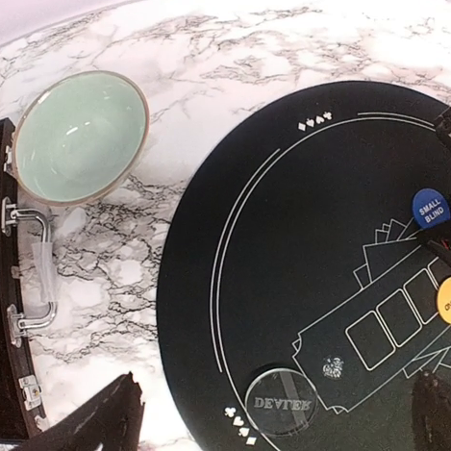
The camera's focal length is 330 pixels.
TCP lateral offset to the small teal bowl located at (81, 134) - 16.8 centimeters left
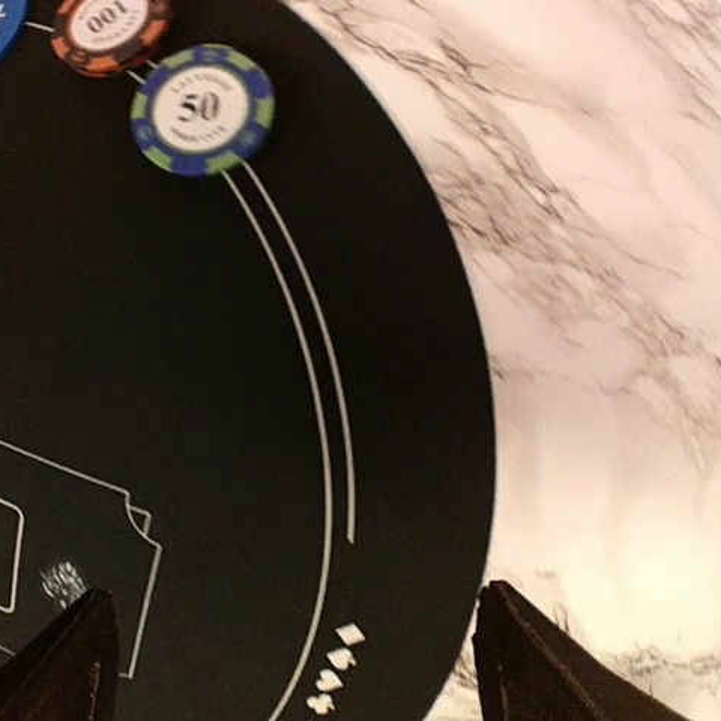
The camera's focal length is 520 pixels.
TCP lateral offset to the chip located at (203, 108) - 2.5 centimeters left
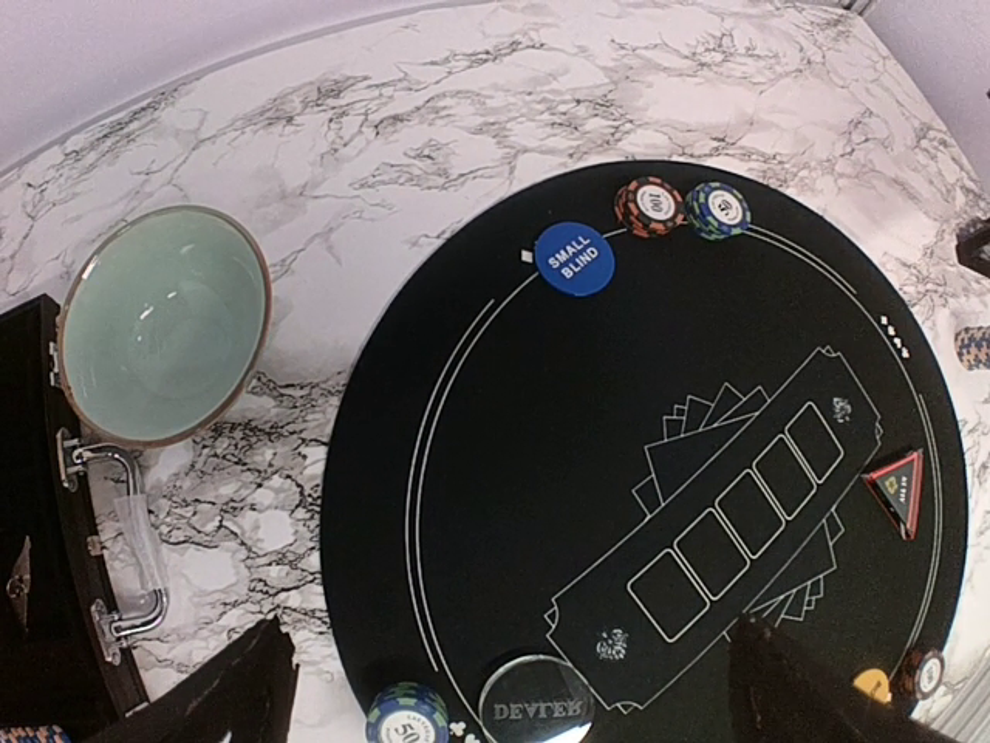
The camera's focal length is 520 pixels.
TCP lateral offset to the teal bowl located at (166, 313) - 18.1 centimeters left
